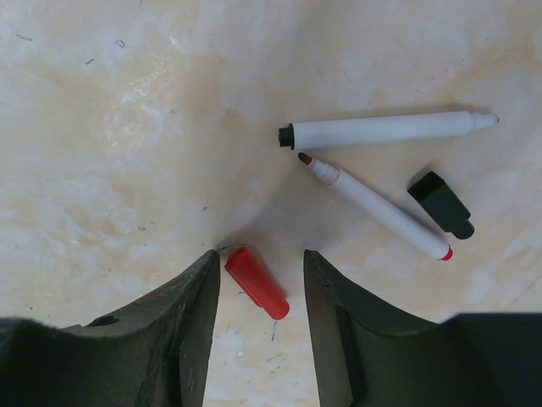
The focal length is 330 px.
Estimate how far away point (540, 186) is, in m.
0.148
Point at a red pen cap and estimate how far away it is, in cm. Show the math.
Position in the image: (257, 282)
Endpoints: (246, 294), (268, 276)
Size in pixels = √((268 − 246)² + (294 − 276)²) = 28 px
Actual size ≈ 1.3 cm
Distance = focal length × actual size / size in pixels = 330 × 1.3 / 28 = 15.3 cm
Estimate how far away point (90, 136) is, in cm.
12.0
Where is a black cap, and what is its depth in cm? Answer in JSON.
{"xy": [440, 204], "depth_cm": 13.5}
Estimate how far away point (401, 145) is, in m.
0.132
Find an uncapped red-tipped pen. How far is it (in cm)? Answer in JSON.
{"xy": [373, 206], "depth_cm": 13.8}
